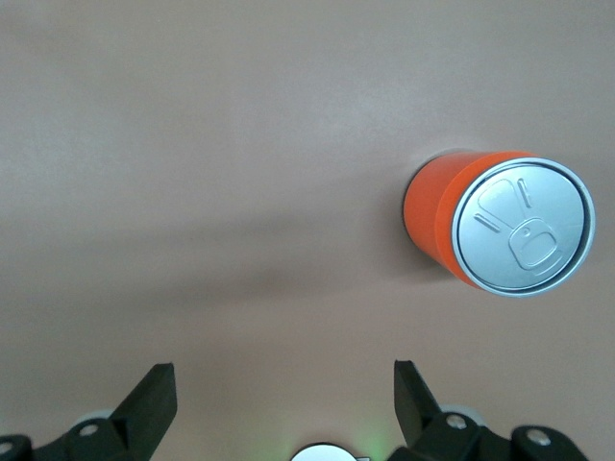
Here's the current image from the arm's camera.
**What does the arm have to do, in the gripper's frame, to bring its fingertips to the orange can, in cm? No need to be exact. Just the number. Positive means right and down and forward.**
(24, -4, 26)

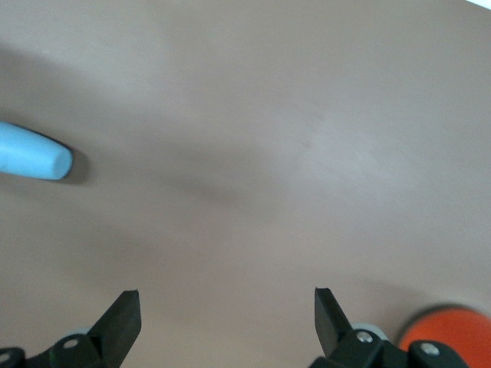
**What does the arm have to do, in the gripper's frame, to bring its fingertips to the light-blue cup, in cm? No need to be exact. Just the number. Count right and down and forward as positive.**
(-31, -7, 29)

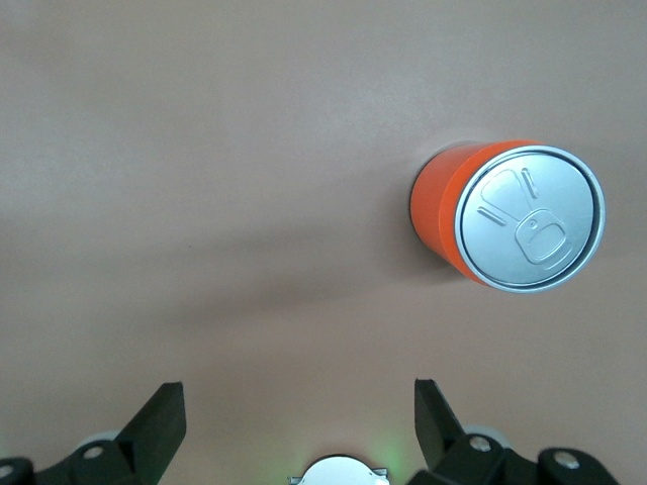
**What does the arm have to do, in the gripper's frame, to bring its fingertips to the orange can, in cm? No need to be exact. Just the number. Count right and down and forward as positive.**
(21, -6, 26)

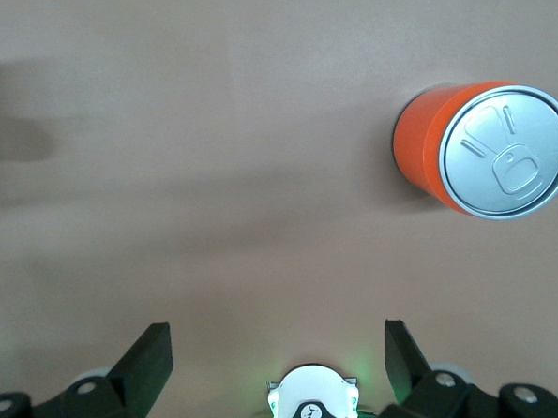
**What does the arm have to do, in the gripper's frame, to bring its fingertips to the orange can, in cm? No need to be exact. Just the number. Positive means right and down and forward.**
(24, -9, 28)

